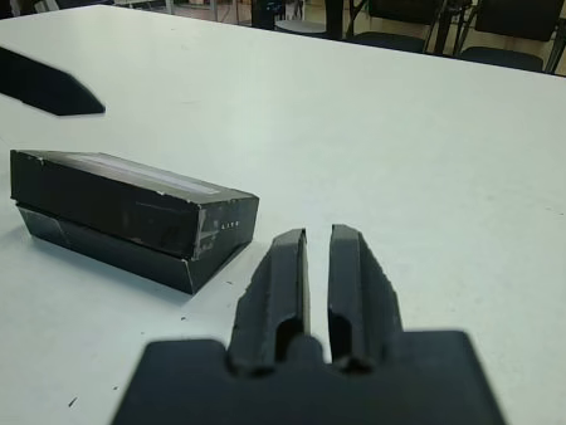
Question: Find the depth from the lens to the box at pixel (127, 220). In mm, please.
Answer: 172 millimetres

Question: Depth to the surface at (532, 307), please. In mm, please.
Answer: 167 millimetres

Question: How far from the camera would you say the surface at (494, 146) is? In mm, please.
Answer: 314 millimetres

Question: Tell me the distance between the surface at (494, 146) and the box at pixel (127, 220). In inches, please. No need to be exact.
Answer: 12 inches

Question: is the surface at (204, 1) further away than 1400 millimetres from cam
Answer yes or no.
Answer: yes

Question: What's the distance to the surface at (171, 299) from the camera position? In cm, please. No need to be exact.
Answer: 17 centimetres

